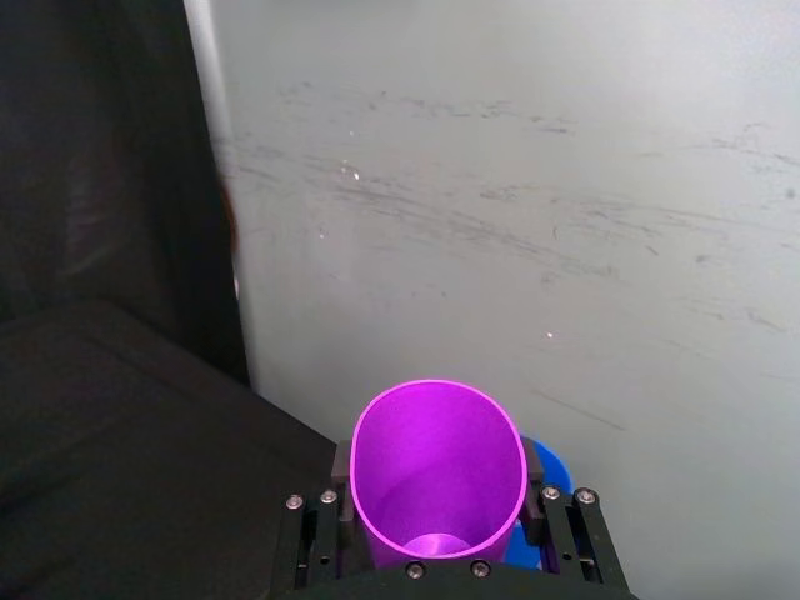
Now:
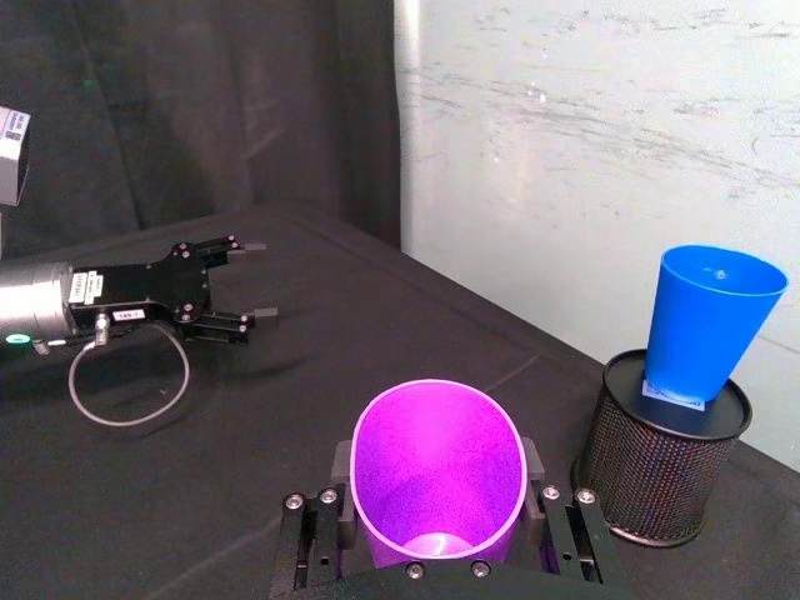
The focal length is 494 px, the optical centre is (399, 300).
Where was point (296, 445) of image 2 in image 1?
out of view
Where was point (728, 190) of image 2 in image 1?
[539, 274]
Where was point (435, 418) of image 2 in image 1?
moved
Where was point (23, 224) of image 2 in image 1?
out of view
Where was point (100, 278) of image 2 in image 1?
out of view
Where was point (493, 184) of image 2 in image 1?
[322, 261]
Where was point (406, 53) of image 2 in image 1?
[217, 121]
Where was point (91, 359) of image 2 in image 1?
out of view
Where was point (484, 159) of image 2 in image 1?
[309, 235]
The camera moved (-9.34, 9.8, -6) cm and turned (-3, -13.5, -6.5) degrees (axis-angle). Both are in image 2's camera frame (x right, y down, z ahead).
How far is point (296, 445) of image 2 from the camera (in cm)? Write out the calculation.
Same point in image 1: out of view, so can't triangulate
Depth ≈ 39.3 cm
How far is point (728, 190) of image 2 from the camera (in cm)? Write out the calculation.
Same point in image 1: (539, 274)
Lens distortion: small
With the camera's turn undone = (539, 274) rotated by (3, 13.5, 6.5) degrees = (681, 269)
Shift in y = 269 − 190 = 79 px
Pixels from centre = 269 − 300 = -31 px
Depth = (focal length × move down − pixels from centre × move ahead) / shift = (494 × 9.8 − (-31) × (-6)) / 79 = (4841.2 − 186) / 79 = 4655.2 / 79 = 58.9 cm
